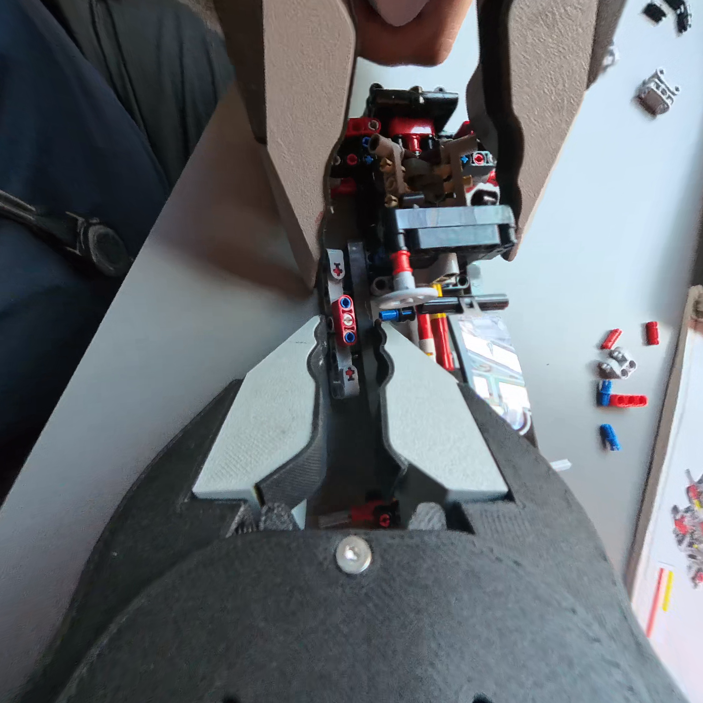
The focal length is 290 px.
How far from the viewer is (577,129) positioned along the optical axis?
0.193m

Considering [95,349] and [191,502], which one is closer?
[191,502]

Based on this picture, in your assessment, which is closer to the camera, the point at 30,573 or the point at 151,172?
the point at 30,573

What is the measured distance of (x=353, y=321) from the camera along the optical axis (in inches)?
5.41

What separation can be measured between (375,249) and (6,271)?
167 mm

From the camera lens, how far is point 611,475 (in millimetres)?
182

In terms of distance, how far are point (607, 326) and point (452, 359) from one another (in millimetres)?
140

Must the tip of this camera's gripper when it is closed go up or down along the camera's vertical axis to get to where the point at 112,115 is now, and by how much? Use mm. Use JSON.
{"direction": "up", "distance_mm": 136}

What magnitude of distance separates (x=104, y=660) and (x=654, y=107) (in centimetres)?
35.9

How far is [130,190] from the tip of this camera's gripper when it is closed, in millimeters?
175

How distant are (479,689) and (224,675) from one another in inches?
1.28

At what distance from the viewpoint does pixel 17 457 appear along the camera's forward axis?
0.583 ft

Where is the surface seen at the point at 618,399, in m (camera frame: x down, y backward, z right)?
(0.029, -0.181, 0.164)

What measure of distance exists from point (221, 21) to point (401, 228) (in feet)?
0.244

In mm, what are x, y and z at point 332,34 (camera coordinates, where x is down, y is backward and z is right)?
(-86, -80, -5)

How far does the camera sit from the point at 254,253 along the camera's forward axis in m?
0.148

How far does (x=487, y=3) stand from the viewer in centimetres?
8.8

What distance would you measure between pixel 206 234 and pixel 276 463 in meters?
0.125

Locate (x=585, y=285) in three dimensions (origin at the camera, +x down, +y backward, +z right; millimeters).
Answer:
(-42, -187, 148)

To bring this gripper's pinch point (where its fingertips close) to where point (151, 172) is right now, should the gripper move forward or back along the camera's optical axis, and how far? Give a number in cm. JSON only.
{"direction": "forward", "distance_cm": 6.0}

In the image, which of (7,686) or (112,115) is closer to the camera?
(7,686)

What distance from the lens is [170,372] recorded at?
0.138 metres

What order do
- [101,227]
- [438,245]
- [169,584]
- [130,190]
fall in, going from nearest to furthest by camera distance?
[169,584] < [438,245] < [101,227] < [130,190]

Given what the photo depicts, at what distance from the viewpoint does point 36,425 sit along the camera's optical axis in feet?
0.567

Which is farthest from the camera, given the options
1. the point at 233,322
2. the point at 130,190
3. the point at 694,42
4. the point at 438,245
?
the point at 694,42

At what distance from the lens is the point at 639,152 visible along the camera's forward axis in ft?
0.661

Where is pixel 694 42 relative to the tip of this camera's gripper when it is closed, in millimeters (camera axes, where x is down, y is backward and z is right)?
(-214, -65, 253)
